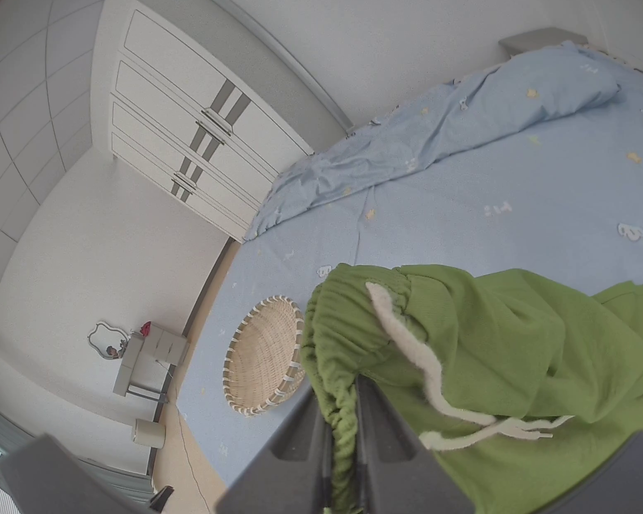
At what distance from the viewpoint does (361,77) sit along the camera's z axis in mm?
1157

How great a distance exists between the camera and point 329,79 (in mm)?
1220

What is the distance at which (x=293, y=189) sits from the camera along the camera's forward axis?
0.880 metres

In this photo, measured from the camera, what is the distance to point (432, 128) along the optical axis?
0.480 m

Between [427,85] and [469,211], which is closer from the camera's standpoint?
[469,211]

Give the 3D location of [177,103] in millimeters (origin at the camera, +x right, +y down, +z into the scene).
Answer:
(-929, -982, 1056)

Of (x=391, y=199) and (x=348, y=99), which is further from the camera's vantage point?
(x=348, y=99)

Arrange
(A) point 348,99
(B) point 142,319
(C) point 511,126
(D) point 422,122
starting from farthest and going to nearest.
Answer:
(B) point 142,319 > (A) point 348,99 > (D) point 422,122 > (C) point 511,126

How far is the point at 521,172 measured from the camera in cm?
29.3

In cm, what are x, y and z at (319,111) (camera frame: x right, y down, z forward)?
(-2.5, -99.9, 132.1)

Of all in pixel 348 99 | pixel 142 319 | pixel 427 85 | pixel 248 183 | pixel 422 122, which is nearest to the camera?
pixel 422 122

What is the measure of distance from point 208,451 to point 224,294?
27.03 inches

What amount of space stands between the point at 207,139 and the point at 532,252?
1.700 meters

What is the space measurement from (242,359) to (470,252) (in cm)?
57.4

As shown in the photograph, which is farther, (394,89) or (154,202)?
(154,202)

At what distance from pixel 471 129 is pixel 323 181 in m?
0.506

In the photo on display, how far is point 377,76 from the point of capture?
1.118 meters

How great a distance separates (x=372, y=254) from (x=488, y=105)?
49.0cm

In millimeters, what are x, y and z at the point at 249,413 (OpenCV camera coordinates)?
(-139, 288, 331)

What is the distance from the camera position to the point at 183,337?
8.434 ft

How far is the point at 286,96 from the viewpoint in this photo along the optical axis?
1.116m

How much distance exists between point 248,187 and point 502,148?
1.601 m

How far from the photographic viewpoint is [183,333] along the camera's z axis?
2.729m
